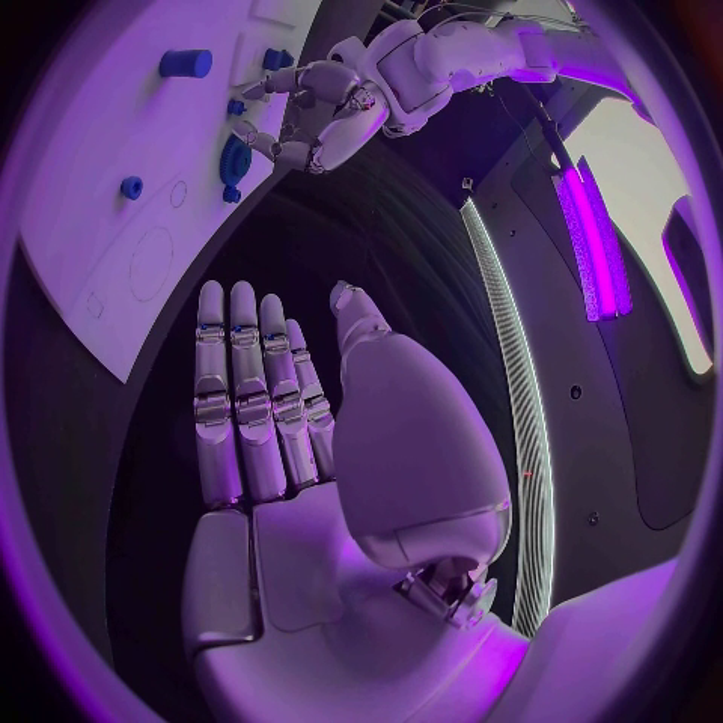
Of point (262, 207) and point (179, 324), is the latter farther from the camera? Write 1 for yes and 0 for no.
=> 0
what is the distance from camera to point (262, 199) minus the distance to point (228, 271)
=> Just about 8.9 cm.
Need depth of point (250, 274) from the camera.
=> 33.1 cm.
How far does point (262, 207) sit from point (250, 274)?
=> Looks like 16.2 cm.
